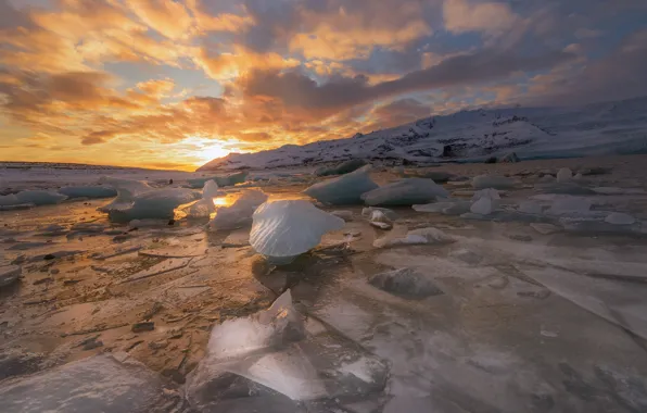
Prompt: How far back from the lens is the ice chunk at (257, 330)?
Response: Roughly 191 centimetres.

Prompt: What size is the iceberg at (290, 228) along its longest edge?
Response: I'd guess 79 centimetres.

